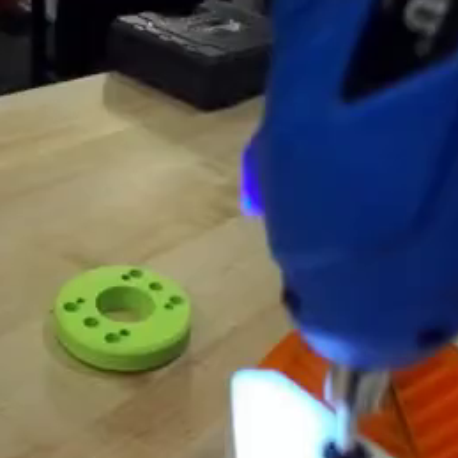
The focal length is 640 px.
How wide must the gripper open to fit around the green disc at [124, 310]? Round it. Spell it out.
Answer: Eight centimetres
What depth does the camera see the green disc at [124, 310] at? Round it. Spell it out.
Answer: Forty-four centimetres
